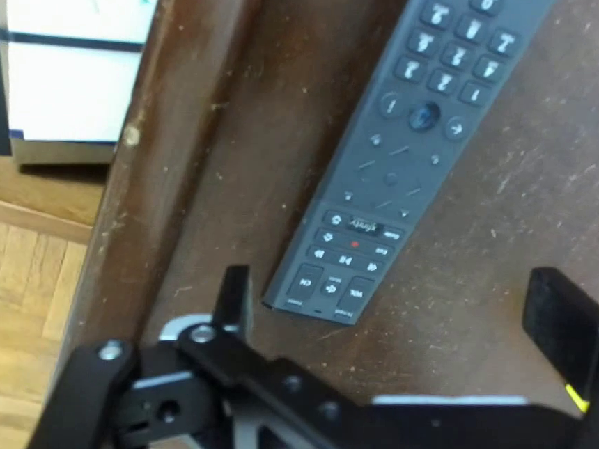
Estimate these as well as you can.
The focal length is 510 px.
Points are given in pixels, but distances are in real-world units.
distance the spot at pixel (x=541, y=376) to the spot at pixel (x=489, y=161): 156 mm.
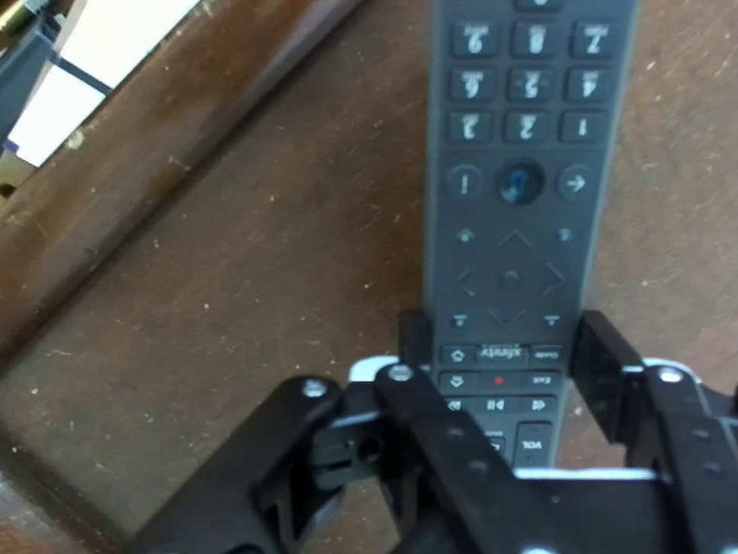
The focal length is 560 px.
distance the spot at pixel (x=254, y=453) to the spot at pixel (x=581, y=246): 97 mm.
